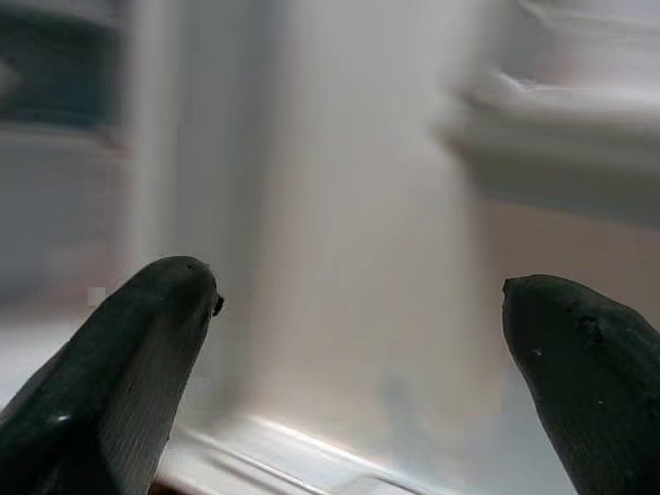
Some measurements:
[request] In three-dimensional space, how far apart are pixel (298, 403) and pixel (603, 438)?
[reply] 25.0 centimetres.
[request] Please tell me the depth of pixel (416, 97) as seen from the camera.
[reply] 23.7 centimetres.
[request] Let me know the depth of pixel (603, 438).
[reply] 7.0 centimetres.
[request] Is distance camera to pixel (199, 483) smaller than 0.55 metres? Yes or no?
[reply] Yes.
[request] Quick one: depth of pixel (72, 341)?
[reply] 6.4 centimetres.
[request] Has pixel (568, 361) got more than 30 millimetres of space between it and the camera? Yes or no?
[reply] Yes.
